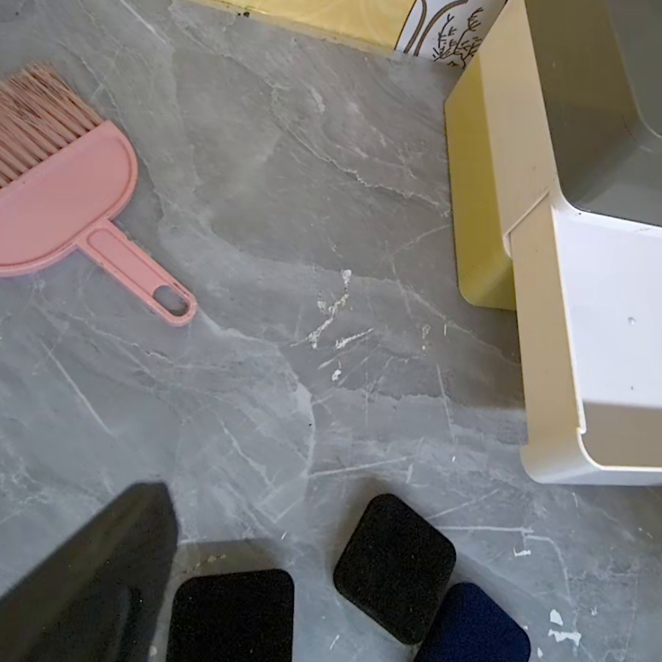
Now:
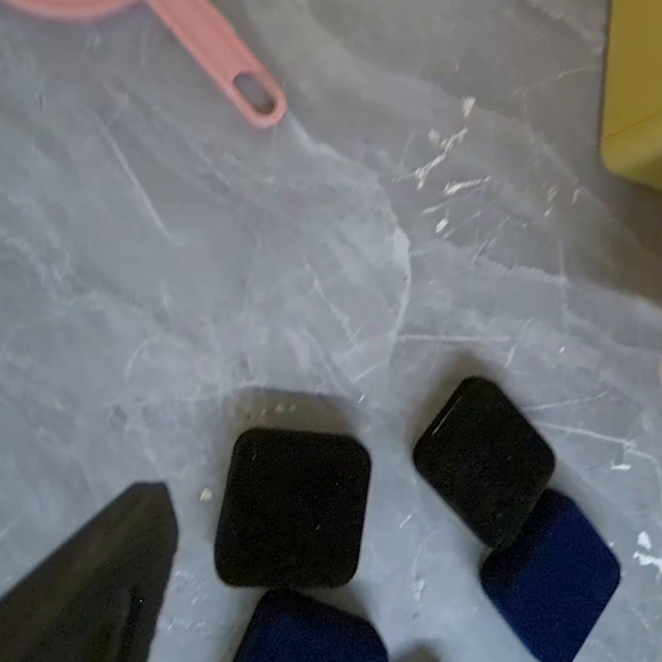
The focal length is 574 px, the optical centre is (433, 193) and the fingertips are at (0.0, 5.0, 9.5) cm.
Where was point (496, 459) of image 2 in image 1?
[400, 560]
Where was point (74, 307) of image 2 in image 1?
[29, 504]
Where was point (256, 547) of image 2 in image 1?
out of view
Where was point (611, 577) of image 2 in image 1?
[523, 652]
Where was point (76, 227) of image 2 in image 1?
[29, 436]
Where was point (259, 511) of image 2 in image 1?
[197, 649]
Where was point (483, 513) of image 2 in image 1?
[395, 611]
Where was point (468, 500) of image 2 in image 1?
[380, 602]
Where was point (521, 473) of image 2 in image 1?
[425, 569]
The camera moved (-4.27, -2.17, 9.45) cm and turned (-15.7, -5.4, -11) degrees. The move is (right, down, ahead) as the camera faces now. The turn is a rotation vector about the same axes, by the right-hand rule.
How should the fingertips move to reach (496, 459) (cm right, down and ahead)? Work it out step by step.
Same point in image 1: (400, 560)
Lens distortion: small, but non-square pixels can throw off triangulation
Depth by eye ≈ 27.1 cm
Right of the camera ≈ 3.0 cm
Down from the camera ≈ 11.8 cm
From the fingertips = (right, down, depth) − fingertips = (3.0, 11.8, 27.1) − (0.0, 5.0, 9.5) = (3.0, 6.8, 17.6) cm
Would closing now pinch that exact spot? no
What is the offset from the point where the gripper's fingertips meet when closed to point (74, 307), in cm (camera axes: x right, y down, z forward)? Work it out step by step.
Same point in image 1: (29, 504)
Lens distortion: small, but non-square pixels can throw off triangulation
Depth by eye ≈ 23.7 cm
Right of the camera ≈ -14.9 cm
Down from the camera ≈ 4.4 cm
From the fingertips = (right, down, depth) − fingertips = (-14.9, 4.4, 23.7) − (0.0, 5.0, 9.5) = (-14.9, -0.6, 14.2) cm
Would closing now pinch that exact spot? no
